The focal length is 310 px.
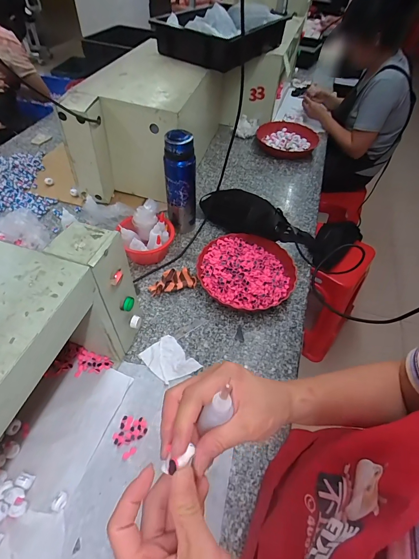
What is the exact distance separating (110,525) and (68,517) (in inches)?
14.58

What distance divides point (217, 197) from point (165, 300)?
37.5cm

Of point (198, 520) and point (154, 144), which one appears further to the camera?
point (154, 144)

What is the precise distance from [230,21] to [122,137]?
0.811m

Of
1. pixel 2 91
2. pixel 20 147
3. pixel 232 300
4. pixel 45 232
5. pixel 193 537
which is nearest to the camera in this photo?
pixel 193 537

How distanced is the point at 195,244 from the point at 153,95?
0.414 meters

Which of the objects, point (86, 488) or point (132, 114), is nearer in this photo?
point (86, 488)

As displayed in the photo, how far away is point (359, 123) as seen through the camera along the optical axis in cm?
120.6

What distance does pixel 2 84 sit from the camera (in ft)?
4.538

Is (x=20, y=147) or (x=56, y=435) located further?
(x=20, y=147)

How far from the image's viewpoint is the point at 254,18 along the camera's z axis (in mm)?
1172

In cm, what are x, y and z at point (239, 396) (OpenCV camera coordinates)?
(2.4, 9.6, 25.3)

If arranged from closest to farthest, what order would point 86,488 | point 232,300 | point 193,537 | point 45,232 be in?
point 193,537 → point 86,488 → point 232,300 → point 45,232

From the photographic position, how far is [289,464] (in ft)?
1.376

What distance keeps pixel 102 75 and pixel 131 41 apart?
48.08 inches

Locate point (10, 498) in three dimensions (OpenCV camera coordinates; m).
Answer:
(-0.304, 0.335, 0.467)

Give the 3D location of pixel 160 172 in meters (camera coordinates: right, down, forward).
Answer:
(-0.151, -0.330, 0.939)

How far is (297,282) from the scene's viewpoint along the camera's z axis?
2.678 ft

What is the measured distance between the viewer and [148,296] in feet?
2.491

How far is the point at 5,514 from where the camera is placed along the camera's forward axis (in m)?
0.459

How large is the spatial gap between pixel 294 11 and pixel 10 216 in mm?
2258

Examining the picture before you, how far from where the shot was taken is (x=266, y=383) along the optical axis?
27.4cm

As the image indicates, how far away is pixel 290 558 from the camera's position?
12.16 inches
